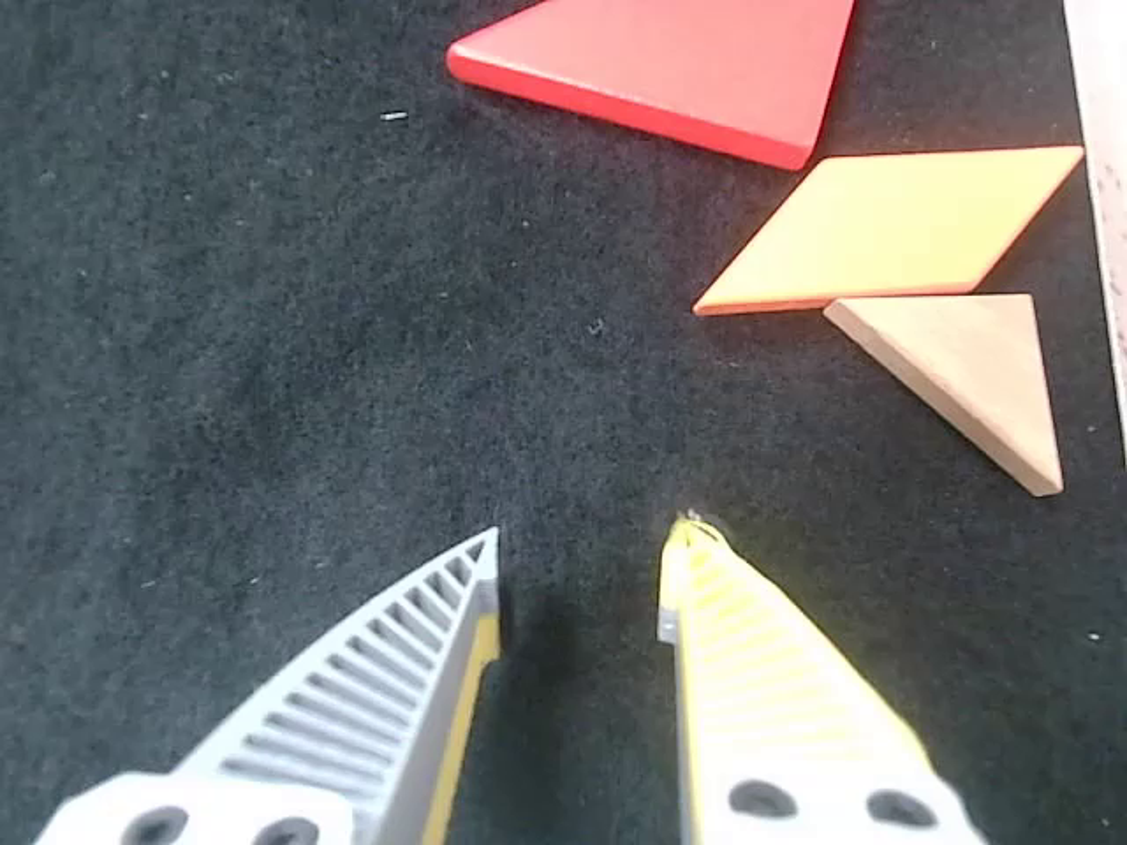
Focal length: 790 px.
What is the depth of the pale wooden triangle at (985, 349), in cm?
15.7
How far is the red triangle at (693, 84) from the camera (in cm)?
16.2
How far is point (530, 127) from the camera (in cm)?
16.7
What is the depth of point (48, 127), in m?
0.161
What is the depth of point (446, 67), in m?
0.168
